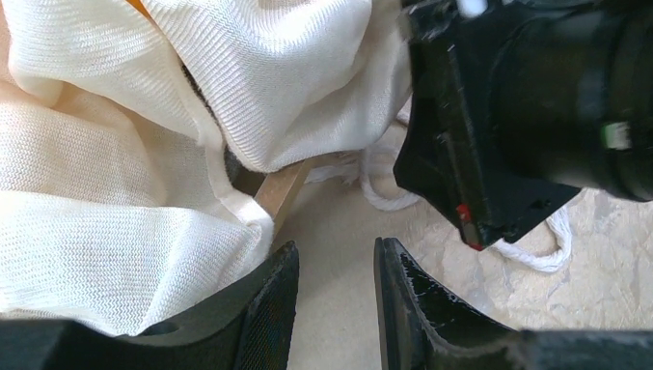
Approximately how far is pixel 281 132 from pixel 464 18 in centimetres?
6.8

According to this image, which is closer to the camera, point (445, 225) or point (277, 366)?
point (277, 366)

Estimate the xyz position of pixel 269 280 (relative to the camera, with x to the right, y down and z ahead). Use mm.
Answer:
(-14, 23, 103)

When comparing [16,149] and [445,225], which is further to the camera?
[445,225]

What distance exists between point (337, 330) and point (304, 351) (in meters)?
0.020

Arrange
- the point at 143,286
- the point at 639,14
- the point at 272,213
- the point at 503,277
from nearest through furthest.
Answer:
1. the point at 639,14
2. the point at 143,286
3. the point at 272,213
4. the point at 503,277

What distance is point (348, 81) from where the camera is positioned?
0.145 m

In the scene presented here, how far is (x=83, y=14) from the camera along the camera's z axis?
9.6 cm

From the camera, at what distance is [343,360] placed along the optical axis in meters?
0.225

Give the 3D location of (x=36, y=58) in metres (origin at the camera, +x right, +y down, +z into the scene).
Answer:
(-0.063, -0.028, 0.096)

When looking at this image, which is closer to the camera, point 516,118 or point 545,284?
point 516,118

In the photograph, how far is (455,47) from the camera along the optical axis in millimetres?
121

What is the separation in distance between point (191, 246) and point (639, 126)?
0.122m

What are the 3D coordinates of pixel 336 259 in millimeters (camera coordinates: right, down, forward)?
(6, 43, 241)

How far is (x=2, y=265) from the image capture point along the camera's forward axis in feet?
0.336

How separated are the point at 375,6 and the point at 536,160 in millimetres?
77

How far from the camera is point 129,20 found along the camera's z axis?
0.340 ft

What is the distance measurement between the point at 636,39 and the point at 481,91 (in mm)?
44

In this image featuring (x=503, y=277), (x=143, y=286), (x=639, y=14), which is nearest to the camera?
(x=639, y=14)

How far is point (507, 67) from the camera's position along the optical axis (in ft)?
0.415

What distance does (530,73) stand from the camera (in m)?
0.119

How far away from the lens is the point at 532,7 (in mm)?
129

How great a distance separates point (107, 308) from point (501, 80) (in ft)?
0.434
